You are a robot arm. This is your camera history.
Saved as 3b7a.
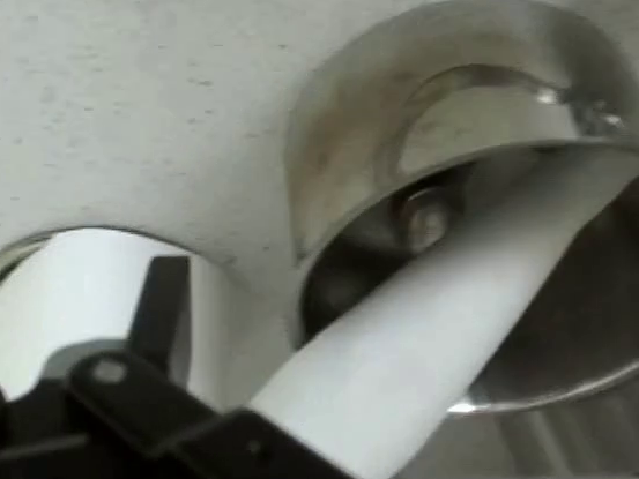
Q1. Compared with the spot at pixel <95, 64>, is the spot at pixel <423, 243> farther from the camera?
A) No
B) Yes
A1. B)

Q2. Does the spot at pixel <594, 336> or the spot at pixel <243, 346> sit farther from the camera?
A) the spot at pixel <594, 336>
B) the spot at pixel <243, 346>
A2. B)

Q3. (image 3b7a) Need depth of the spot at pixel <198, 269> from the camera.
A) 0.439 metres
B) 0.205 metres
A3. A)

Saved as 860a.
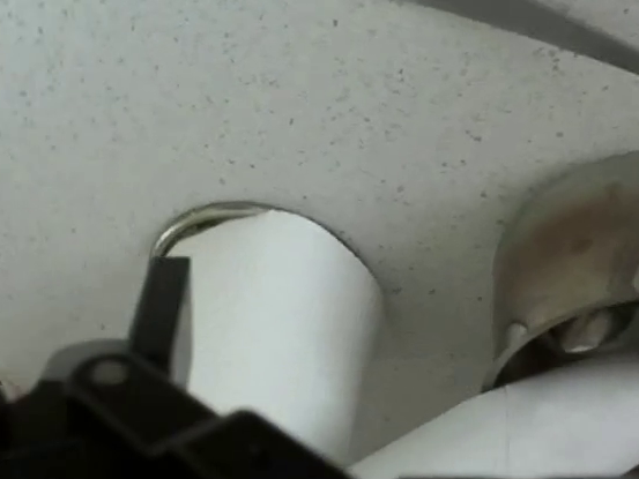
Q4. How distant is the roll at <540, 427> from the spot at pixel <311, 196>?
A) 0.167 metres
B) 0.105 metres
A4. A)

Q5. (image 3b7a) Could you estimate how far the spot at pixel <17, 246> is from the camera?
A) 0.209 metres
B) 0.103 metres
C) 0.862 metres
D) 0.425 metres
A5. D)

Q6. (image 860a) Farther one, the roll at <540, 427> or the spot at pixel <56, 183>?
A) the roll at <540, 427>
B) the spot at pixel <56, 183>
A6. B)

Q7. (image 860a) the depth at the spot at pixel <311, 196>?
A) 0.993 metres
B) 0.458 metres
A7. B)

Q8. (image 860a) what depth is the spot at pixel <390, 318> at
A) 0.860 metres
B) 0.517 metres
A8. B)

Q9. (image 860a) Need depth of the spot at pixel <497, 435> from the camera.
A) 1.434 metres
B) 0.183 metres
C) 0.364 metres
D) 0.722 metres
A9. C)

